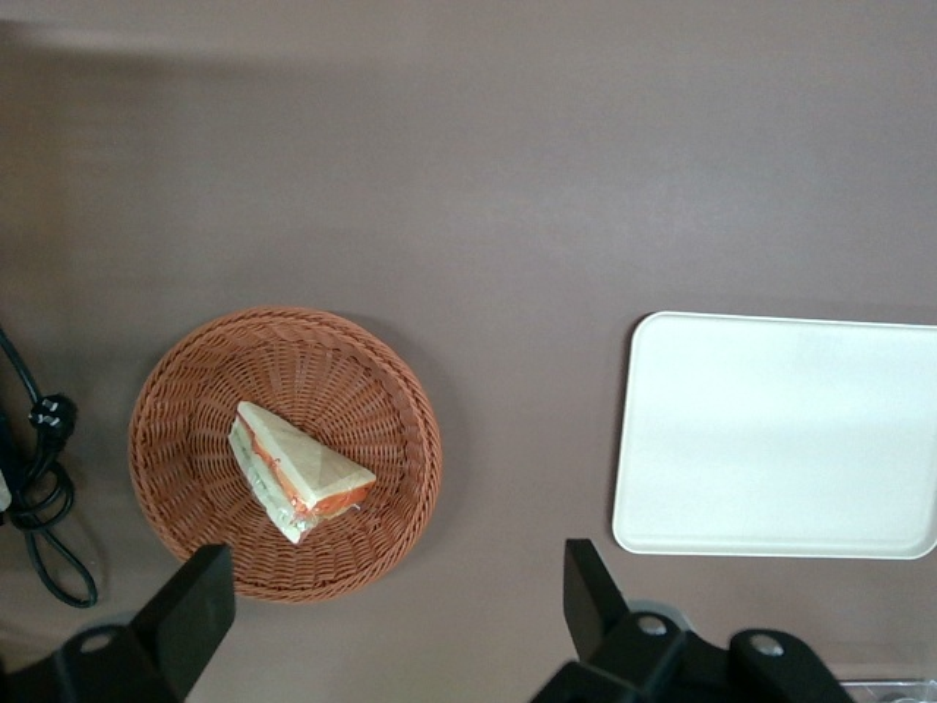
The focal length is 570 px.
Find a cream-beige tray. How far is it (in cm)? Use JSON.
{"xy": [775, 432], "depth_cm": 61.1}
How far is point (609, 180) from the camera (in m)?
0.56
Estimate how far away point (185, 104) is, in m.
0.53
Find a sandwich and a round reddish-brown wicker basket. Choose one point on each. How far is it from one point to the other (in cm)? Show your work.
Sandwich: at (296, 469), depth: about 48.4 cm
Round reddish-brown wicker basket: at (366, 378), depth: about 56.5 cm
Gap in the image plane: about 8.8 cm
Depth gap = 56.5 - 48.4 = 8.1 cm
Distance = sqrt(gap in the image plane^2 + depth gap^2) = sqrt(8.8^2 + 8.1^2) = 12.0 cm
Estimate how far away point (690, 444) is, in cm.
60.9
